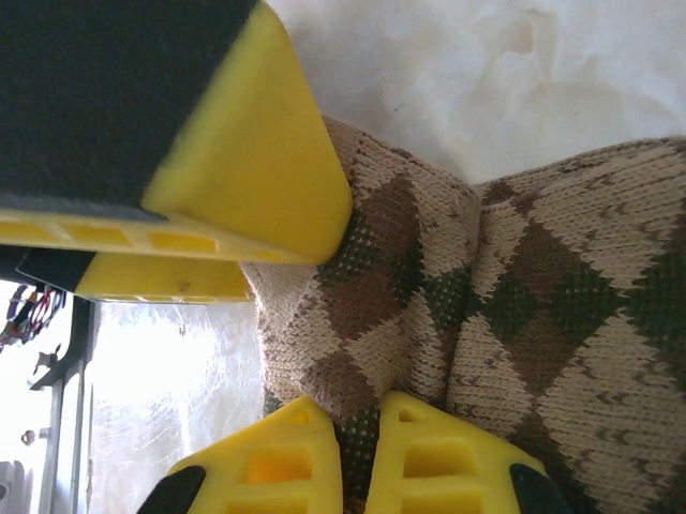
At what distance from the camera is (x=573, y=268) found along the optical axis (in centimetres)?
8.0

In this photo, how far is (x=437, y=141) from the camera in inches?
4.99

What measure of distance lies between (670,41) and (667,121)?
20mm

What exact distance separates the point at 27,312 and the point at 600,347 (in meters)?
0.38

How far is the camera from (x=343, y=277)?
83 mm

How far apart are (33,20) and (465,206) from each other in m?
0.08

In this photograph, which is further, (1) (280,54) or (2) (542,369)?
(2) (542,369)

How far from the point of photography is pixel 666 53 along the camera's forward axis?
9.3 cm

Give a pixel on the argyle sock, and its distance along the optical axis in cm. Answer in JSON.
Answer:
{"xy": [429, 280], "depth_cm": 9.1}

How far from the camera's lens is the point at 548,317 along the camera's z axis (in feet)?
0.27

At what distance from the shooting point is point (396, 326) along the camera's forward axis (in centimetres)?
8.6

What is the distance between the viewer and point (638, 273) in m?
0.07

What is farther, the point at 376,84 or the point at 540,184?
the point at 376,84

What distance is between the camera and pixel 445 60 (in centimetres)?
13.3

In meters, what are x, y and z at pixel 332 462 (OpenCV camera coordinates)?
(-0.002, 0.031, 0.065)

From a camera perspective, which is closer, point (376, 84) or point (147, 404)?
point (376, 84)

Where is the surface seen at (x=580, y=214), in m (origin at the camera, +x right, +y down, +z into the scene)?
(0.047, -0.009, 0.082)
